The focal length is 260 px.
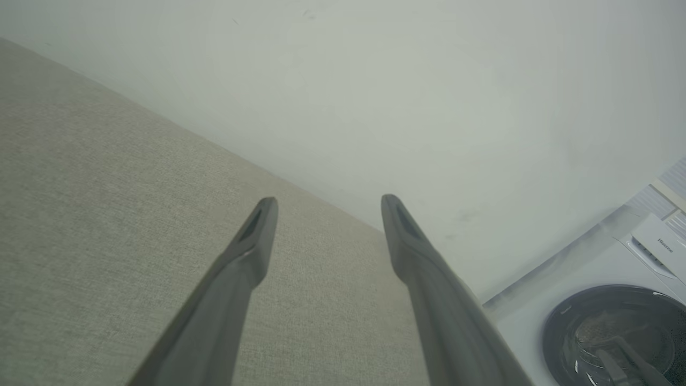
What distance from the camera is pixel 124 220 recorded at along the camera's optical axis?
0.221m

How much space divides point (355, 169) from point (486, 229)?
561 millimetres

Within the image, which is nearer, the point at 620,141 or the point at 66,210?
the point at 66,210

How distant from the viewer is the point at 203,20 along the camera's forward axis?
1.560ft

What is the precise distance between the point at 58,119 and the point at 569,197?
1290 millimetres

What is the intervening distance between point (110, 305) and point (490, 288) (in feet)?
4.252

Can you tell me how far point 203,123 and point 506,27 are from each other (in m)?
0.711

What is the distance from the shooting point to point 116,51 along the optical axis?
474 millimetres

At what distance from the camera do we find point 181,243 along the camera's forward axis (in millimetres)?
239

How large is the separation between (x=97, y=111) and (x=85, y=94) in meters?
0.044

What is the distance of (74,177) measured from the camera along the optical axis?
22.0 cm

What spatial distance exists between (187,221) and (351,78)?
0.451m

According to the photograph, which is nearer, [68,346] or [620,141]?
[68,346]

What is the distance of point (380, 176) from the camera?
720 mm

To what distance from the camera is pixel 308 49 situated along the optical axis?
53.2 centimetres

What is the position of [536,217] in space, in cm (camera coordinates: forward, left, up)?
(92.8, -70.9, -12.1)

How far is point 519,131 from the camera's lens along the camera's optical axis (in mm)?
724

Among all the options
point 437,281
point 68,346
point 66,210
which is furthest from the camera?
point 66,210

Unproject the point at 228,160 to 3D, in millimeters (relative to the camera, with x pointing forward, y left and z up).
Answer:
(409, 176, 37)

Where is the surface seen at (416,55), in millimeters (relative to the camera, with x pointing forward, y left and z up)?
(574, -166, 285)

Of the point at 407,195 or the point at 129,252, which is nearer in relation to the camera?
the point at 129,252

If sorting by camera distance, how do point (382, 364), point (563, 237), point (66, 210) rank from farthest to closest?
1. point (563, 237)
2. point (382, 364)
3. point (66, 210)

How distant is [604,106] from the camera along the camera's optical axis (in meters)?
0.732
